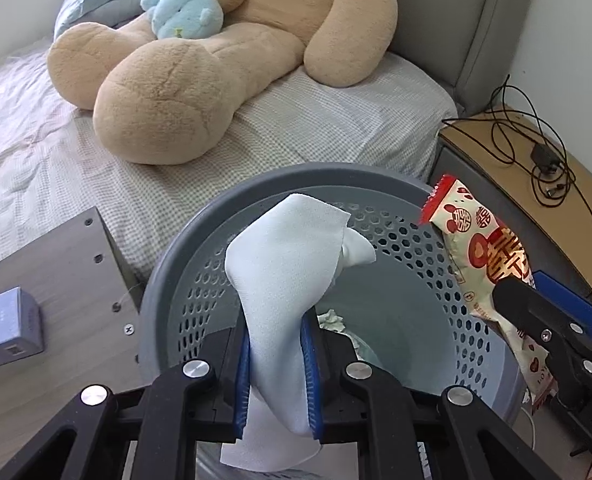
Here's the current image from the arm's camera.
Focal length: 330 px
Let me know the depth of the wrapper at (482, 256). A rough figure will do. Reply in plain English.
The distance between the lens and the wrapper at (482, 256) is 5 in.
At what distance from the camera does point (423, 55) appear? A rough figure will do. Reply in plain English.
The camera is separated from point (423, 55) by 27 in.
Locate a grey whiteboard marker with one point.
There isn't a grey whiteboard marker in this view.
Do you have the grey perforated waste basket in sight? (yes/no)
Yes
